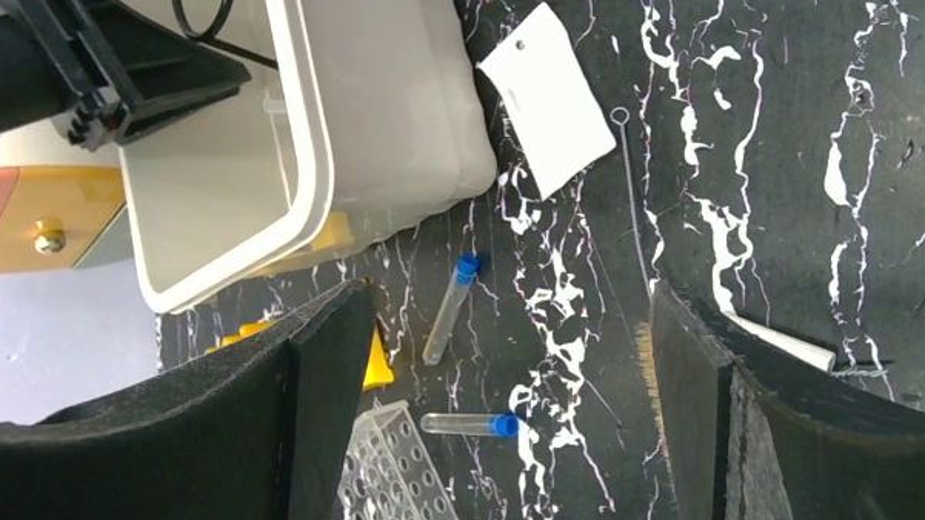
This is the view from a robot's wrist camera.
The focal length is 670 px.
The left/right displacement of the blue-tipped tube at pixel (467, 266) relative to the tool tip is 4 cm to the left.
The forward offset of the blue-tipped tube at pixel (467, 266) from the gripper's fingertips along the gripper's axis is 16 cm.
